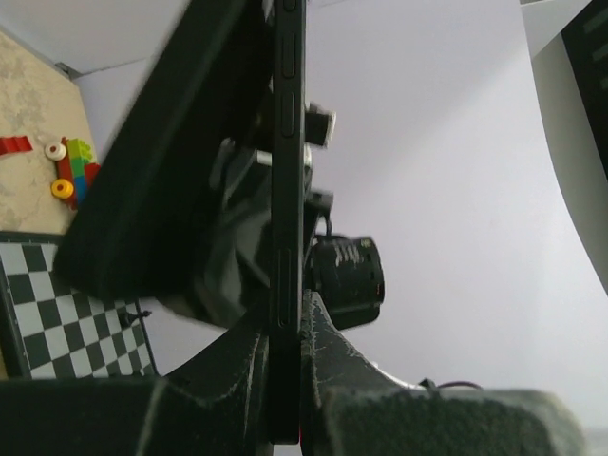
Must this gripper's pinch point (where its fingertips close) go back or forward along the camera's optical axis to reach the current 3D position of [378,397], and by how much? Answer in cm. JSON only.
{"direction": "back", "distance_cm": 11.5}

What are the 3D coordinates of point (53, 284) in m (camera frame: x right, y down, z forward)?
(-0.320, 0.072, 0.524)

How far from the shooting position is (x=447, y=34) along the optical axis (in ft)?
2.800

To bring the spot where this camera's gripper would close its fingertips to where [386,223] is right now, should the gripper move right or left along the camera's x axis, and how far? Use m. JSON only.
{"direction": "right", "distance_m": 0.170}

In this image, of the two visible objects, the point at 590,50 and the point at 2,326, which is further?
the point at 590,50

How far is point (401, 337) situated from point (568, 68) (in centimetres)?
214.0

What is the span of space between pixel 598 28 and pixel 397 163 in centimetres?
190.7

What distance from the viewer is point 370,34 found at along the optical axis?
85.2 centimetres

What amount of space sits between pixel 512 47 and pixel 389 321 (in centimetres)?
63.3

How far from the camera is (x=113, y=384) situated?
3.4 centimetres

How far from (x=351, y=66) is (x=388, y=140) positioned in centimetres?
17.4

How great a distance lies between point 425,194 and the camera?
2.701 feet

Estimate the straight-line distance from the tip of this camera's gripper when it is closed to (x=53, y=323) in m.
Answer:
0.475

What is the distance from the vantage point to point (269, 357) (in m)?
0.096

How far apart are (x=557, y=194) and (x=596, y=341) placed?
1.005 feet

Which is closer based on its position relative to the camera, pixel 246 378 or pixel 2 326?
pixel 246 378

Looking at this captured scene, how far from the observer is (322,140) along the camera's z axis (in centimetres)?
27.4

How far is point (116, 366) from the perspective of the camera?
24.04 inches

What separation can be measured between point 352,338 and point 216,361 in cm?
74.0

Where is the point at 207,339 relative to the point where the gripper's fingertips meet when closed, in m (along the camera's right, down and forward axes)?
(-0.183, 0.192, 0.650)

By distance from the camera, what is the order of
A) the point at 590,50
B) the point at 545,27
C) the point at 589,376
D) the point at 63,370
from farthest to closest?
the point at 590,50 > the point at 545,27 > the point at 589,376 > the point at 63,370

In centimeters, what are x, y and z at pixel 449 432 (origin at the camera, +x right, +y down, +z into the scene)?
(1.1, 1.6, 3.1)

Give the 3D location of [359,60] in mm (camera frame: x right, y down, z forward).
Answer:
(116, -348, 847)

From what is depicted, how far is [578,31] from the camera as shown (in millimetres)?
2073

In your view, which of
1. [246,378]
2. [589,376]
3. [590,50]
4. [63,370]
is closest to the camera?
[246,378]

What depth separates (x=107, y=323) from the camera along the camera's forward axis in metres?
0.621

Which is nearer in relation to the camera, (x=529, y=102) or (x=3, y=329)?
(x=3, y=329)
